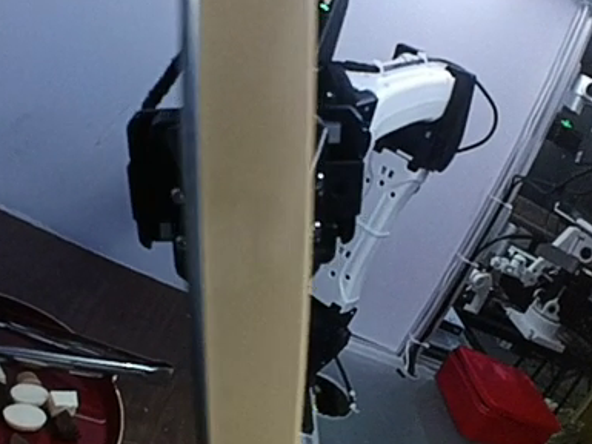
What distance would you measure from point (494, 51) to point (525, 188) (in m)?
0.23

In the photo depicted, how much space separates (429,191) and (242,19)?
816 millimetres

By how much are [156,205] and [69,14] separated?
2.139 ft

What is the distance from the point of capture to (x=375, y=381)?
79.5 centimetres

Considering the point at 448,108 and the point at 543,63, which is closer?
the point at 448,108

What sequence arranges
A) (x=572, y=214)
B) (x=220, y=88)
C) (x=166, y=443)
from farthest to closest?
(x=572, y=214) > (x=166, y=443) > (x=220, y=88)

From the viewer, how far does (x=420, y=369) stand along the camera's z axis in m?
0.91

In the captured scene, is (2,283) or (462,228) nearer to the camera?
(2,283)

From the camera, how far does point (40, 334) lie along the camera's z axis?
0.50 m

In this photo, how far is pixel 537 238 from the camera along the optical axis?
2.807 ft

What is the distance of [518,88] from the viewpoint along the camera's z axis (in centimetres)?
78.6

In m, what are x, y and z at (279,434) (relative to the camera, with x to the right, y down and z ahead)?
(-0.002, 0.027, 0.063)

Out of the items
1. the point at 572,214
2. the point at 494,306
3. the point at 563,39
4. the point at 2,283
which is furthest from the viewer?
the point at 494,306

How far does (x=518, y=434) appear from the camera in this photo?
74.5cm

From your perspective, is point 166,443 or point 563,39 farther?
point 563,39

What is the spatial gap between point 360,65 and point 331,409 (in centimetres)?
45.3

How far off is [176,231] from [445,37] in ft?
2.21

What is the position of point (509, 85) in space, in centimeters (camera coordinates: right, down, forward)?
(35.4, -22.0, 78.4)

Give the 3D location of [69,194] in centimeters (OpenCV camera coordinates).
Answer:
(-37.6, -4.5, 80.5)

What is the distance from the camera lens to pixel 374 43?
75.6cm

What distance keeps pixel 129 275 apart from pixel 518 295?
1.10 m

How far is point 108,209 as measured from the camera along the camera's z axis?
2.663 ft

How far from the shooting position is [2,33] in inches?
28.03
